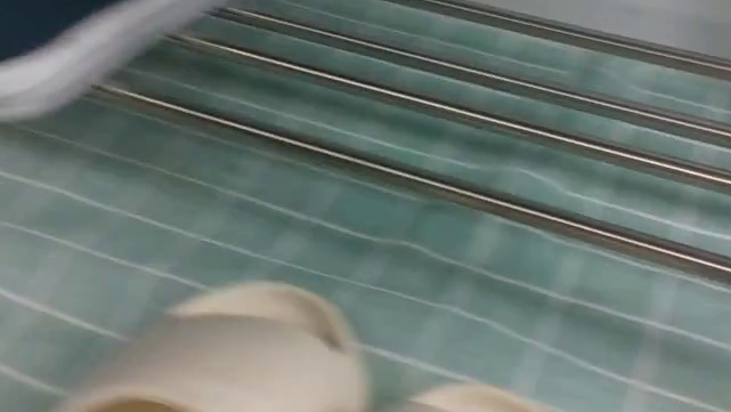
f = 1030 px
more distant of the point at (275,377) / the point at (235,87) ... point at (235,87)
depth at the point at (537,396) (centimetres) ... 46.8
Distance (the point at (695,233), the point at (260,174)) (centimetres) ... 24.6
